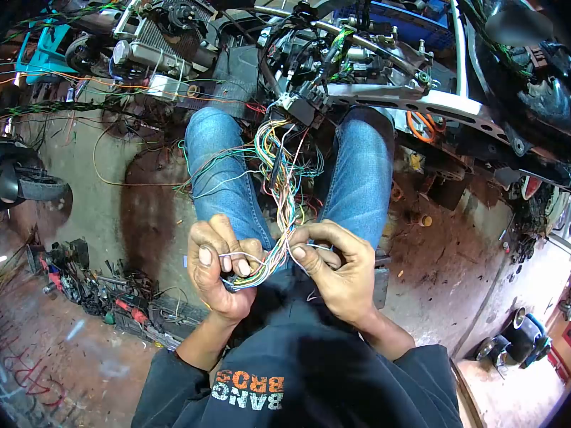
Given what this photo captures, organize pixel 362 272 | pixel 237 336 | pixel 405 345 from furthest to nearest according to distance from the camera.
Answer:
pixel 237 336
pixel 405 345
pixel 362 272

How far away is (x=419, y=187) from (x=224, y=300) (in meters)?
0.945

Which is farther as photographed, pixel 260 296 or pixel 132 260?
pixel 132 260

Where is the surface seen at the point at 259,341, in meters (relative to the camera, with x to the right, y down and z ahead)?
(-0.041, 0.213, 0.321)

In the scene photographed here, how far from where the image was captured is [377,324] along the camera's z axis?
0.254m

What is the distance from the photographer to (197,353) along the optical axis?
0.280 metres

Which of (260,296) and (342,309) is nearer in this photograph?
(342,309)

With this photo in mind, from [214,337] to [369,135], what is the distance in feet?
1.317

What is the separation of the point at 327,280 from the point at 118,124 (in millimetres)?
1171

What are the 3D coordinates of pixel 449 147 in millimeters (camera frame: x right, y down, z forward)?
(423, -170, 426)

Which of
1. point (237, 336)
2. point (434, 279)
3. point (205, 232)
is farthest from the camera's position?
point (434, 279)

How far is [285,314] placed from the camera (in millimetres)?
400

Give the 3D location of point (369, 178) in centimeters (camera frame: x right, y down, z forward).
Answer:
(14.8, -6.2, 36.0)

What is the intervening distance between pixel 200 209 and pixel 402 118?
49.1cm

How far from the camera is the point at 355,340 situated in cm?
29.4

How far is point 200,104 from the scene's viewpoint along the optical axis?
586 millimetres

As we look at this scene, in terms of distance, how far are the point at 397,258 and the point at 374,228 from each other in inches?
26.53

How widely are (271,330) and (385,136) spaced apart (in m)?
0.386

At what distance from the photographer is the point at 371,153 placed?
34.7cm

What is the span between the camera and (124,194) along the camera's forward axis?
88.6 centimetres

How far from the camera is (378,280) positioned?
0.621m

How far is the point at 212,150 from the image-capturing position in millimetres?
356

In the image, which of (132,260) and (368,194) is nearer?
(368,194)
